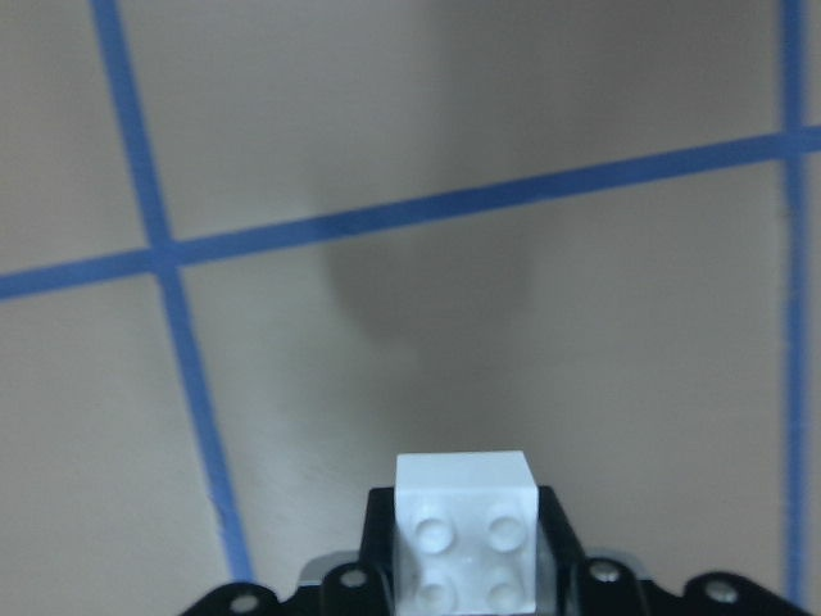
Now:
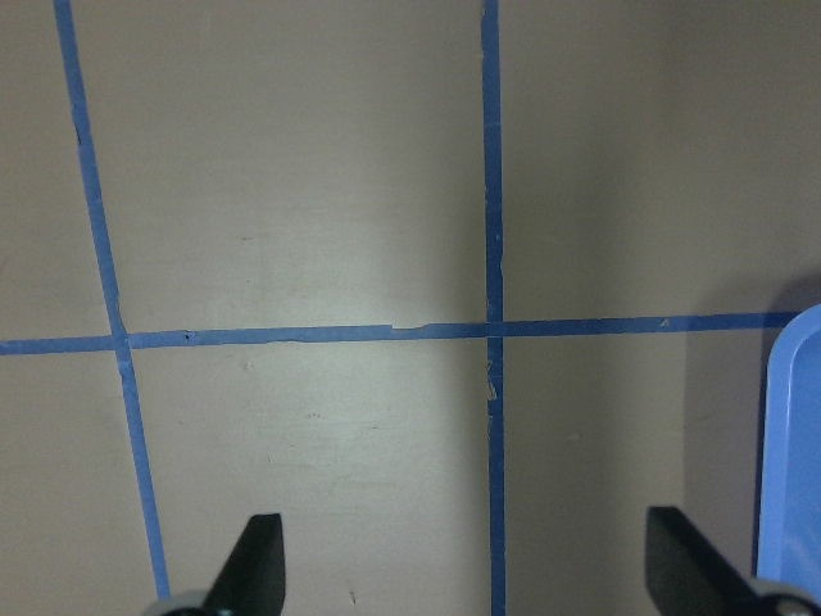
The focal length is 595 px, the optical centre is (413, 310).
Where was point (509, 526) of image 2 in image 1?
out of view
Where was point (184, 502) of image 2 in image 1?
out of view
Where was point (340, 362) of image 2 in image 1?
out of view
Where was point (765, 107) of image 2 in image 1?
out of view
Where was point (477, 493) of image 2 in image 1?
out of view
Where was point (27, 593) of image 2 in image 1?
out of view
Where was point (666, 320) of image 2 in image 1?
out of view
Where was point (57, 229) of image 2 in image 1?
out of view
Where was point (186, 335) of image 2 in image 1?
out of view
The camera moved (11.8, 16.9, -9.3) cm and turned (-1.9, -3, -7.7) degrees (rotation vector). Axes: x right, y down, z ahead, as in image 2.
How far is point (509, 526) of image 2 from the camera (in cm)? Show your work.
In image 1: out of view, so can't triangulate
Depth by eye ≈ 40.1 cm
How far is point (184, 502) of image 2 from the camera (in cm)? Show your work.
In image 1: out of view, so can't triangulate
Depth by eye ≈ 41.0 cm
